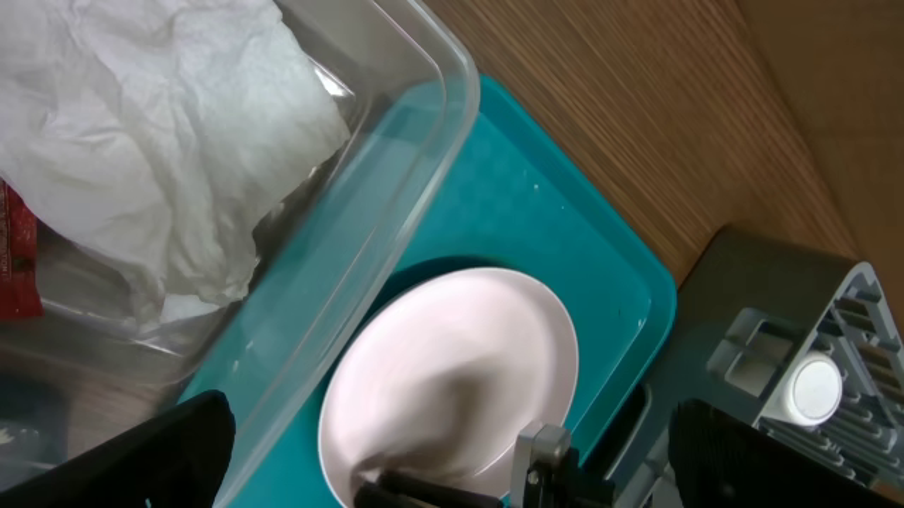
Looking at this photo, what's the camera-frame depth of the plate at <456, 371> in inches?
12.2in
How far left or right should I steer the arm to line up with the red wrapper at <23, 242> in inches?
Left 6.1in
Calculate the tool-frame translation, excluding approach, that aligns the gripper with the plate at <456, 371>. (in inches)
Right 0.1in / down 5.3in
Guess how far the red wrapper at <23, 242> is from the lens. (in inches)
6.4in
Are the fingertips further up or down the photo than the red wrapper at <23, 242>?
Down
